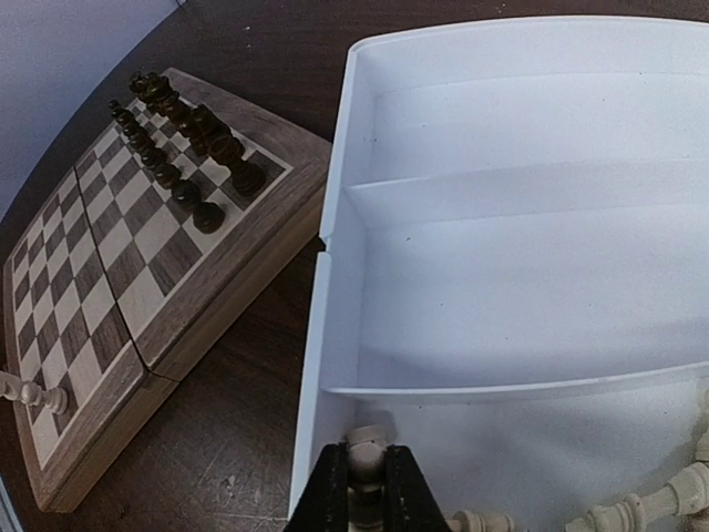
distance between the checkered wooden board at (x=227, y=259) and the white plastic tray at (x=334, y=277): 64 mm
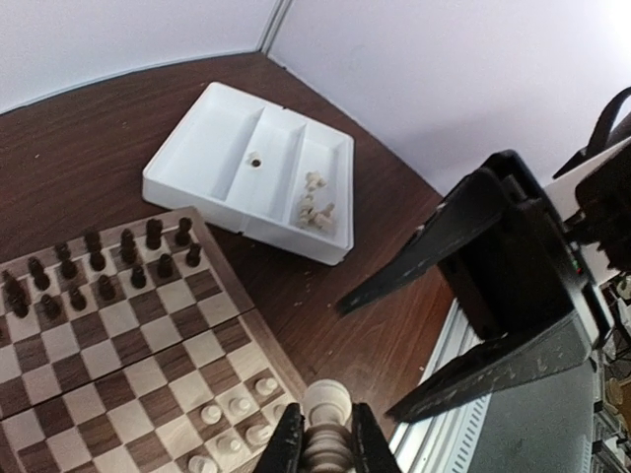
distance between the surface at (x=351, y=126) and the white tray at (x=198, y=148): 372 mm
